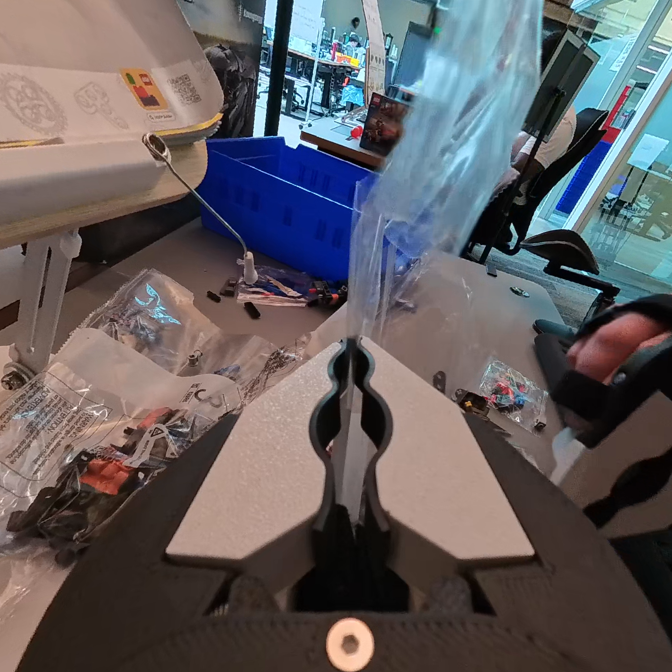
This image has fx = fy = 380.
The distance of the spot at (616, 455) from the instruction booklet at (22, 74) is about 28.4 cm.
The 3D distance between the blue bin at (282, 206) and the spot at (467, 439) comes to 44.3 cm.
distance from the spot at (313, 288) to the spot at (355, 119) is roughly 213.7 cm
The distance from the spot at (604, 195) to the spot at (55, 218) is 465.2 cm.
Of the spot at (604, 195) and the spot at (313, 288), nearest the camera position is the spot at (313, 288).
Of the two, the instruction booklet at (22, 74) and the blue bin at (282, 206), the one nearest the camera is the instruction booklet.
